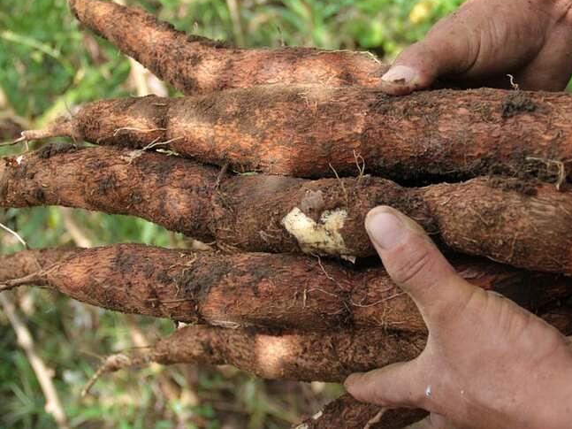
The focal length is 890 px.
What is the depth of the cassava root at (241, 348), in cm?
48.8
